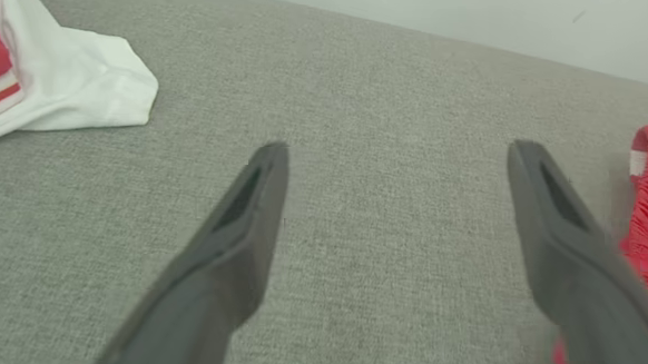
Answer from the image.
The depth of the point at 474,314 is 224 millimeters.
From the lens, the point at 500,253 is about 249 millimeters away.
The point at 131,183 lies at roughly 252 millimeters from the camera.
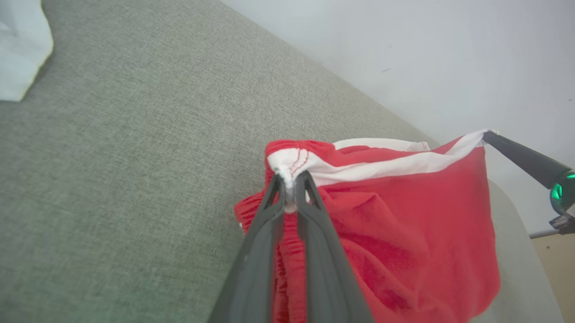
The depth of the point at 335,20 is 387 millimeters.
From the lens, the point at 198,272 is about 112 millimeters away.
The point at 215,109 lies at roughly 160 millimeters from the camera.
